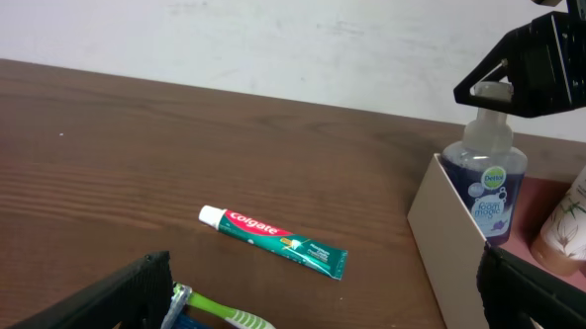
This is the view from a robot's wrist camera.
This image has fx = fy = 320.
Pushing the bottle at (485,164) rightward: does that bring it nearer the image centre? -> no
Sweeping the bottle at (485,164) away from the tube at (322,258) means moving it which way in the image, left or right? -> right
